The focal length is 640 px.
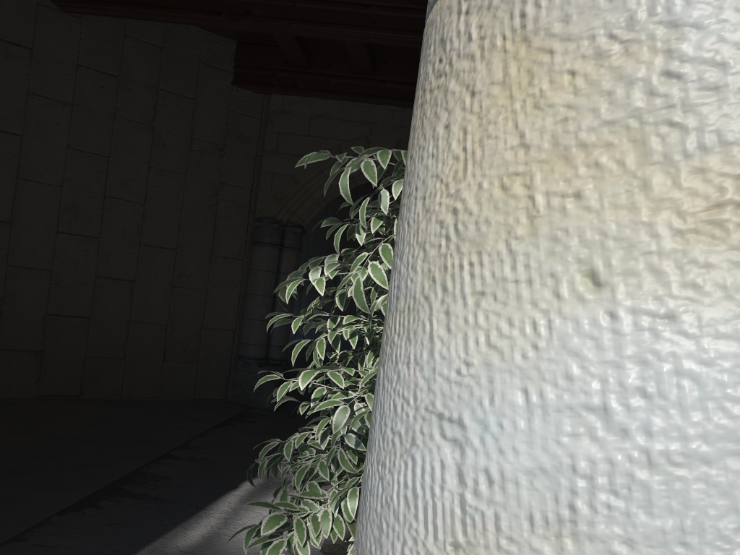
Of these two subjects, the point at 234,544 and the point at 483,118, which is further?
the point at 234,544

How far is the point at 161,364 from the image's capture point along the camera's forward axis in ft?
18.9

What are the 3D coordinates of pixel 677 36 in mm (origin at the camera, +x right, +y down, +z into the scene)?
(81, -72, 169)

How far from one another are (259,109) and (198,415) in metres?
2.90

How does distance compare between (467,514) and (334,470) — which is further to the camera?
(334,470)

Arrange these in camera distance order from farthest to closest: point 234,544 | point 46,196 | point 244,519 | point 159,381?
point 159,381
point 46,196
point 244,519
point 234,544

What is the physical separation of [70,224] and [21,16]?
159 centimetres

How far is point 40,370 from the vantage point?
17.0ft

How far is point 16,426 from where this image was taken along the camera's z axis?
4301 mm

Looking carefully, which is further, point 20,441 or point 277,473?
point 20,441

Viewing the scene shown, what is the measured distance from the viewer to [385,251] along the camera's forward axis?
1198 millimetres

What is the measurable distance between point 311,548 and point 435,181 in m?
2.99

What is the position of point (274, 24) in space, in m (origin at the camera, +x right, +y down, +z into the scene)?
(-0.65, -1.92, 4.36)

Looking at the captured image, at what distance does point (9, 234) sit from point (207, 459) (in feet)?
8.13

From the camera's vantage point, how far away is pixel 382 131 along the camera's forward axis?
588 centimetres

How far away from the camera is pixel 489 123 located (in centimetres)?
21

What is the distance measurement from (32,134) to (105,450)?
2.62 m

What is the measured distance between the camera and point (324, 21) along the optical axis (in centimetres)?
432

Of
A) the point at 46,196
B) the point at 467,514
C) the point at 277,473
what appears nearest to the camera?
the point at 467,514

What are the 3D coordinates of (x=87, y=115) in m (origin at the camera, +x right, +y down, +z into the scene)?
(-2.29, -1.56, 5.20)

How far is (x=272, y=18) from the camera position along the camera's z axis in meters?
4.34

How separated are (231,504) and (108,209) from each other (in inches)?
121

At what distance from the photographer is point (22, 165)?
16.3ft
